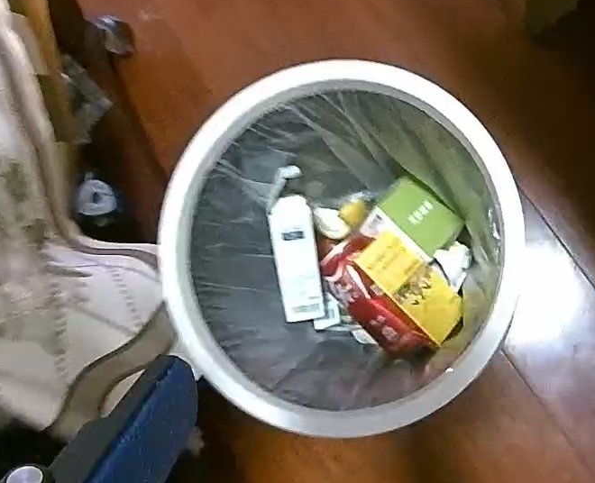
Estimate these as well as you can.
> Which of the two, the point at <376, 311> or the point at <411, 389>, is further from the camera?
point at <376, 311>
> Distance of the point at <417, 311> from camera < 23 inches? Yes or no?
Yes.
> If I'm looking through this camera, how far away is the point at <567, 232> in inches? Digits only.
21.6
> Between the point at <567, 232> and the point at <153, 278>, what's the distance in inches? Digits only.
16.7
> Which sits in front relative to the camera, the point at <274, 109> or the point at <365, 228>?
point at <274, 109>
> Tell me the distance from the viewpoint to the point at <153, 278>. Give it in inches. Digits only.
15.6
> Say how far the point at <417, 311> is from the point at <274, 109>. Give it in inches. Digits only.
8.0
